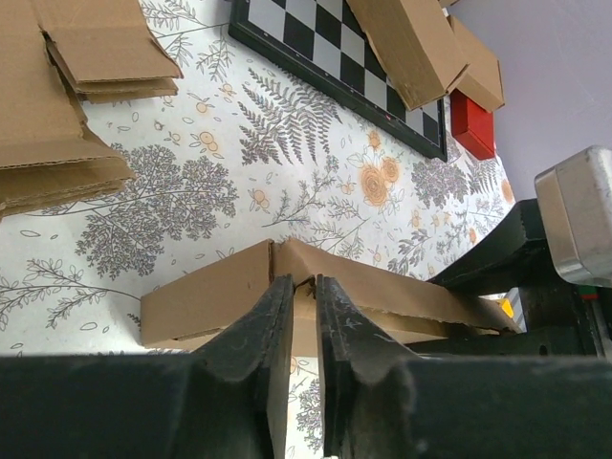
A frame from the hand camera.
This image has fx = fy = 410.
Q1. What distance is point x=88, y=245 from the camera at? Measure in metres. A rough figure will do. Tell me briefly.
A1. About 0.24 m from the camera.

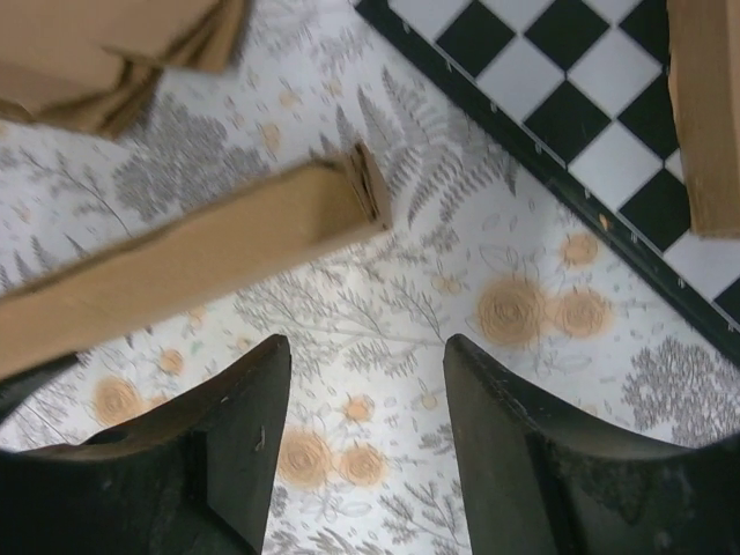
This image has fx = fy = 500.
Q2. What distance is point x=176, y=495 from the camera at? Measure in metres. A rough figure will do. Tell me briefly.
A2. About 0.07 m from the camera.

